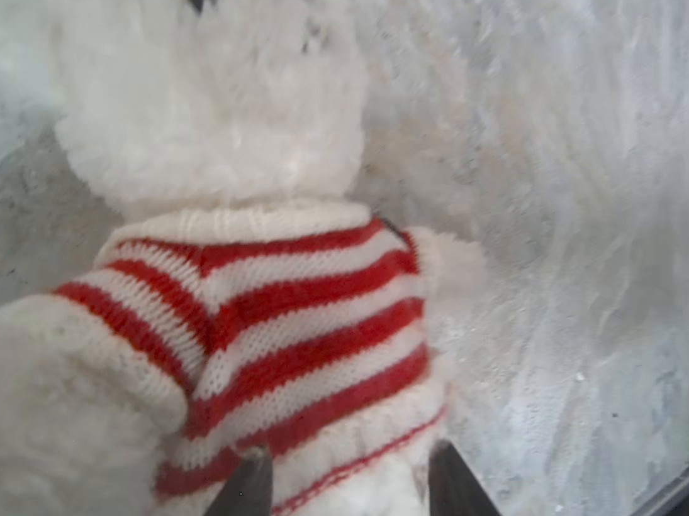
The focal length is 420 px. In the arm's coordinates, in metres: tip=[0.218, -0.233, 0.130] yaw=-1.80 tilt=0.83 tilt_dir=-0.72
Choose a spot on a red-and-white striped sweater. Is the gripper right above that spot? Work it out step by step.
Red-and-white striped sweater: at (271, 307)
Spot straight below the gripper: (298, 442)
Offset right in the image ~ -0.009 m
Offset up in the image ~ 0.035 m
Image right, in the arm's axes = (cos(yaw), sin(yaw)) = (cos(-1.80), sin(-1.80)) = (-0.227, -0.974)
Image up, in the arm's axes = (-sin(yaw), cos(yaw)) = (0.974, -0.227)
Move = offset right * image right + offset up * image up = -0.009 * (-0.227, -0.974) + 0.035 * (0.974, -0.227) = (0.036, 0.001) m
Goal = tip + move = (0.218, -0.233) + (0.036, 0.001) = (0.254, -0.232) m
Length of the move = sqrt(0.036**2 + 0.001**2) = 0.036 m
Lined up (within 0.02 m)? 0.036 >= 0.02, so no
